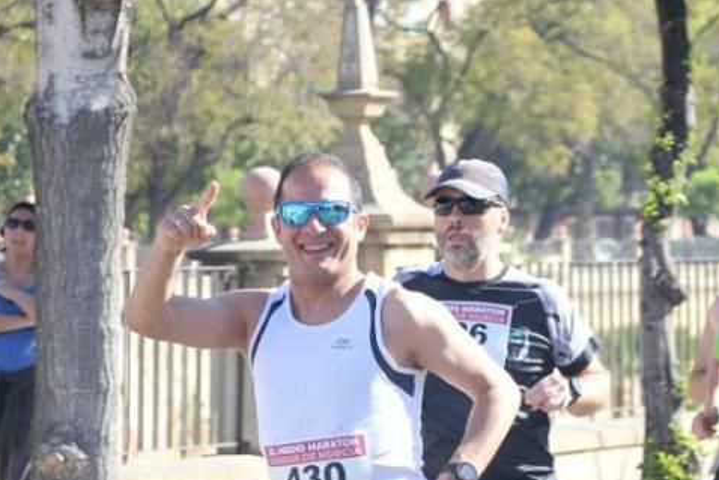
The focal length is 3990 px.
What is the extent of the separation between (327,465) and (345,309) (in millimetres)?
410

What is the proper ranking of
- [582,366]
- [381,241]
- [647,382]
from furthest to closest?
[381,241]
[647,382]
[582,366]

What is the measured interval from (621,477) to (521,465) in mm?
17563

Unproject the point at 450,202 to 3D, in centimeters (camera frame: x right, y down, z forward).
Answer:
(27, -11, 1163)

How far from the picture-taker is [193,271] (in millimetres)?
24200

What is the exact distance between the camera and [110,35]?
46.2 ft

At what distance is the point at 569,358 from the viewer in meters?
11.9

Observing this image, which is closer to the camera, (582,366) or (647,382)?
(582,366)

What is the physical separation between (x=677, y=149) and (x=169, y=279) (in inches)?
365

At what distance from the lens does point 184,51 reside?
7161 centimetres

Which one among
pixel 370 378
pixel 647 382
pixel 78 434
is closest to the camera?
pixel 370 378

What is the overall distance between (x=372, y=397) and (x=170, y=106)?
6282 cm

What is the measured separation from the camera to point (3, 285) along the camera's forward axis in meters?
19.5

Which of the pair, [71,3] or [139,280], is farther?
[71,3]

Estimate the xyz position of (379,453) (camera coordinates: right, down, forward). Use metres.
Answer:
(0.05, 0.49, 9.24)

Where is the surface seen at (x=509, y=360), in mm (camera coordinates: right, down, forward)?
(442, 356, 11787)

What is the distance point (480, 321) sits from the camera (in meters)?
11.7

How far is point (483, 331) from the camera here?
11726 millimetres

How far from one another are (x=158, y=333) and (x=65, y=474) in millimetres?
4400

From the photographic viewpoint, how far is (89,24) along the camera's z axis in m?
14.0

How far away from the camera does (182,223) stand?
371 inches

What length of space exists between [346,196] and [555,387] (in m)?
2.08
